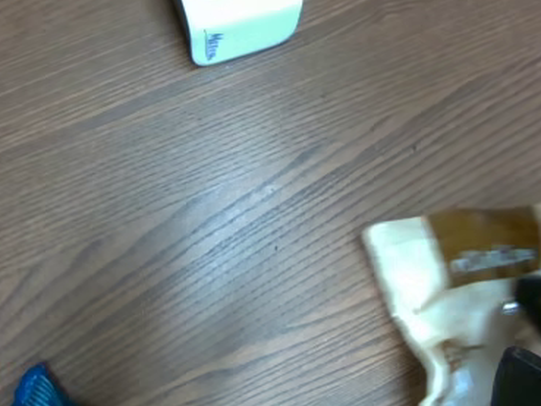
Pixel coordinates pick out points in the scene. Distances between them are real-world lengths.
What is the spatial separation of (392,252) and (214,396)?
175 mm

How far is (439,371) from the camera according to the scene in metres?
0.36

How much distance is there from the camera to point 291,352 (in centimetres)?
36.7

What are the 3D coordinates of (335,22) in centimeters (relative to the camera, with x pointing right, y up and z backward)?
(5.5, 15.5, -41.4)

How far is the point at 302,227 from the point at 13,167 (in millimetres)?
229

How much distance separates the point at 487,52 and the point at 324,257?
0.781 ft

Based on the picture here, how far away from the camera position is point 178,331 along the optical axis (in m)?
0.35

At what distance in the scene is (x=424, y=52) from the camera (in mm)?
425

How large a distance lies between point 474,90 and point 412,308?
201 mm

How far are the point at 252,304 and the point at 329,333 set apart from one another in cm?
6.4

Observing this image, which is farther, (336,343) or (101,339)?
(336,343)

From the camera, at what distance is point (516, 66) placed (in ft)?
1.44

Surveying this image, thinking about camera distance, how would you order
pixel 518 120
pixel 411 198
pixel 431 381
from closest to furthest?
pixel 431 381 → pixel 411 198 → pixel 518 120

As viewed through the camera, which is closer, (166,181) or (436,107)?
(166,181)

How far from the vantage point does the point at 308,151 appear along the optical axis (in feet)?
1.29

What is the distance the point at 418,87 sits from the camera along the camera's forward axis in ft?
1.38

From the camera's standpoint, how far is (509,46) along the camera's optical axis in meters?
0.44

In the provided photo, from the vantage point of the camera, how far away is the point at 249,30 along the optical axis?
35.8cm

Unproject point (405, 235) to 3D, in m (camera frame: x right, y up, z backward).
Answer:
(0.105, -0.025, -0.383)

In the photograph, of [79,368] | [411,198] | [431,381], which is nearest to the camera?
[79,368]

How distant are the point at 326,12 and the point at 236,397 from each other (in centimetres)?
32.4

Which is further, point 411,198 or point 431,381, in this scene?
point 411,198

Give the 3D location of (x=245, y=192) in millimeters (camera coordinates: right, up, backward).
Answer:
(-20, 8, -379)
